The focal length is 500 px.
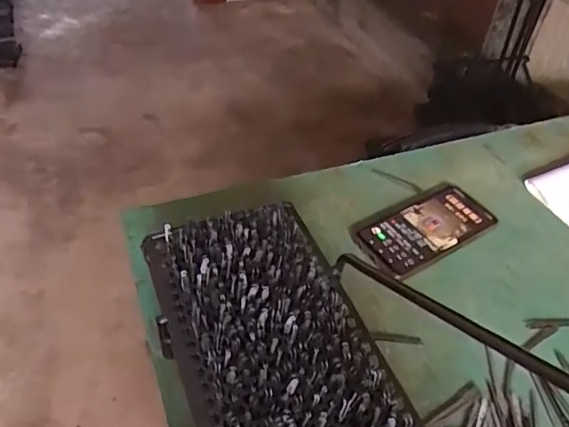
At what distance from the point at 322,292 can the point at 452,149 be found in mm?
374

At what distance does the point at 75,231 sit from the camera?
147.2 centimetres

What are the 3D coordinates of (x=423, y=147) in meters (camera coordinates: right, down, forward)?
(0.188, -0.090, 0.680)

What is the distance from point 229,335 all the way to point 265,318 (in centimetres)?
2.9

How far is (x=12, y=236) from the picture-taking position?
146.9 cm

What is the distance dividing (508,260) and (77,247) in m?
1.14

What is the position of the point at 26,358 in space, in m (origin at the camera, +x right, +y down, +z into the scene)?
(-0.547, 0.308, 1.066)

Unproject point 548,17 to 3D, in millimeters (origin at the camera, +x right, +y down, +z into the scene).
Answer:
(639, -474, 1215)

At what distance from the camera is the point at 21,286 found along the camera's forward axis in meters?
1.21

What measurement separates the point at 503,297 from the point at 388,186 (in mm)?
184

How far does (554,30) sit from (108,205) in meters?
1.31

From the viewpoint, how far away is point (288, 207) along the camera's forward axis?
0.48m

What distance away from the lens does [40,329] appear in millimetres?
1135

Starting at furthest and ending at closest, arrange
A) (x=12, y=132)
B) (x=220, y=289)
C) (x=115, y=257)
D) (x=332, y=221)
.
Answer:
(x=12, y=132) → (x=115, y=257) → (x=332, y=221) → (x=220, y=289)

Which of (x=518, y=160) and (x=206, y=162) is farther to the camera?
(x=206, y=162)

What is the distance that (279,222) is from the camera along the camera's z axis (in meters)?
0.46

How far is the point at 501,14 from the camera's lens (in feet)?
4.63

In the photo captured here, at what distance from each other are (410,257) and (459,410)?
16.2 cm

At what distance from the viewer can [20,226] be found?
1452 millimetres

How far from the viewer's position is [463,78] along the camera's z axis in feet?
4.60

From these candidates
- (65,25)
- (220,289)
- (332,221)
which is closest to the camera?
(220,289)

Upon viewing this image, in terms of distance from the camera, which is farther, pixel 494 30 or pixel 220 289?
pixel 494 30
